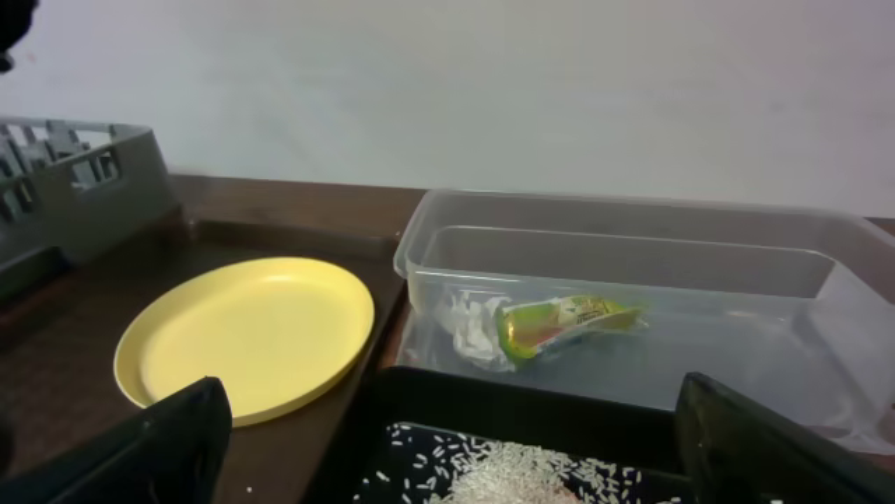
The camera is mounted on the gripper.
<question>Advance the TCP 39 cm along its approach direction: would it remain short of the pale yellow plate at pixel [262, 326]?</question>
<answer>Nope</answer>
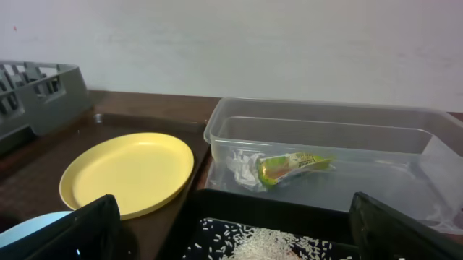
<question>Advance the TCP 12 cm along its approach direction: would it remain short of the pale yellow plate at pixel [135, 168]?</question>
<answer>Yep</answer>
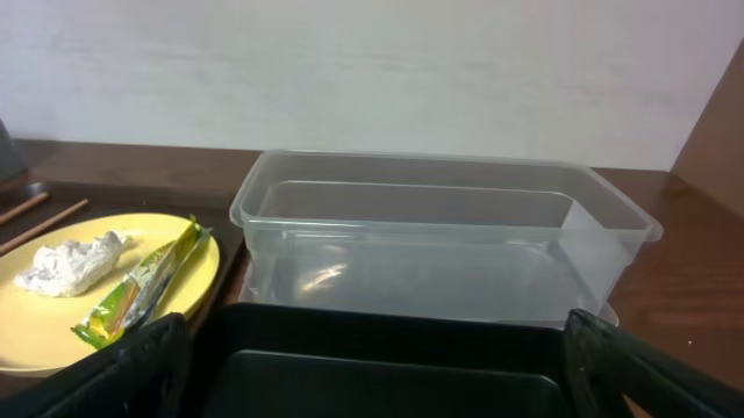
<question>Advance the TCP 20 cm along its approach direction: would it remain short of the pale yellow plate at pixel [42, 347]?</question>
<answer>Nope</answer>
